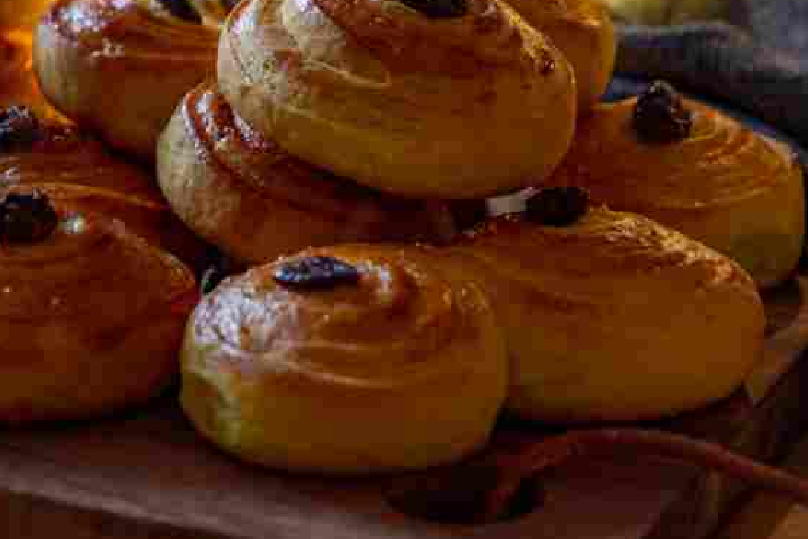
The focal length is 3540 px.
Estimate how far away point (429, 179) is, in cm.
61.2
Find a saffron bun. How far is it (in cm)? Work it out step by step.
Location: (398, 79)
Endpoints: (223, 35), (573, 124)
Size in the image = sqrt((573 - 223)^2 + (124 - 35)^2) = 361 px
Real size: about 6.2 cm
Distance = focal length * real size / size in the image = 3540 * 6.2 / 361 = 60.8 cm
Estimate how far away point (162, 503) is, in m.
0.579
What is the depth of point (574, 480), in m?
0.591
